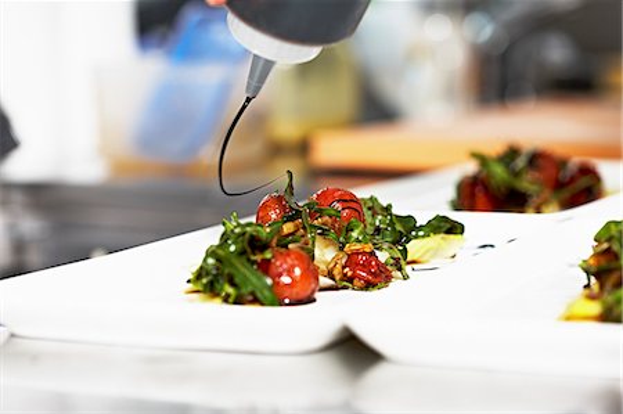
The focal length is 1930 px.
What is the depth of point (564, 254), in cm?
105.1
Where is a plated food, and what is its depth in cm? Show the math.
Pixel: (319, 248)
Opposite edges: (197, 267), (463, 226)
Span in pixels = sqrt((463 - 197)**2 + (267 - 226)**2) = 269 px
True span ~ 13.8 cm
Distance = focal length * true span / span in pixels = 1930 * 13.8 / 269 = 99.0 cm
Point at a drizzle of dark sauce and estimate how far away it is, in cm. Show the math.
Pixel: (224, 150)
Opposite edges: (237, 195), (245, 99)
Span in pixels = sqrt((245 - 237)**2 + (195 - 99)**2) = 96 px
True span ~ 5.0 cm
Distance = focal length * true span / span in pixels = 1930 * 5.0 / 96 = 100.5 cm
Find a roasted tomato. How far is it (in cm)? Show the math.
Pixel: (291, 276)
Opposite edges: (273, 251), (312, 301)
Span in pixels = sqrt((312 - 273)**2 + (301 - 251)**2) = 63 px
True span ~ 3.0 cm
Distance = focal length * true span / span in pixels = 1930 * 3.0 / 63 = 91.9 cm
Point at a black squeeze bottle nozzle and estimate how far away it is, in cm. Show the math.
Pixel: (258, 75)
Opposite edges: (249, 97), (263, 58)
Span in pixels = sqrt((263 - 249)**2 + (97 - 58)**2) = 41 px
True span ~ 2.1 cm
Distance = focal length * true span / span in pixels = 1930 * 2.1 / 41 = 98.9 cm
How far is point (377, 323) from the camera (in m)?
0.85
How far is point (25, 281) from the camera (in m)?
0.95
